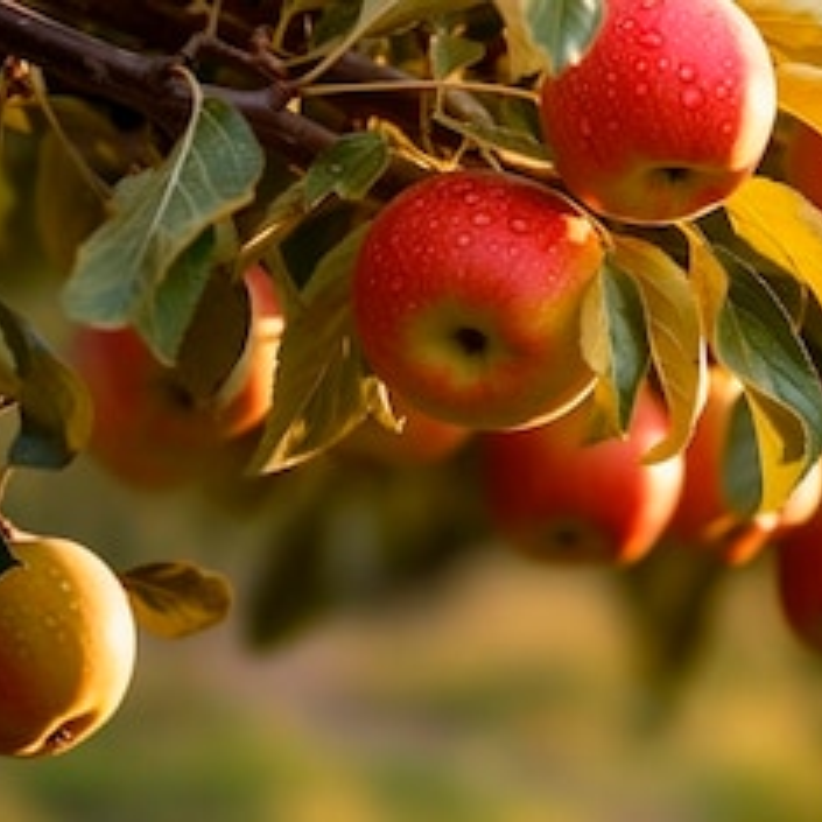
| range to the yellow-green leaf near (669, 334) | 1.36 m |
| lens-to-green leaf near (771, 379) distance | 1.37 m |
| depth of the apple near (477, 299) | 1.34 m |
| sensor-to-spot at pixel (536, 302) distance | 1.35 m |
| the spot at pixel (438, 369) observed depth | 1.36 m |
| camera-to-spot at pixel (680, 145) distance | 1.32 m |
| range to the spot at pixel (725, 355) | 1.36 m |
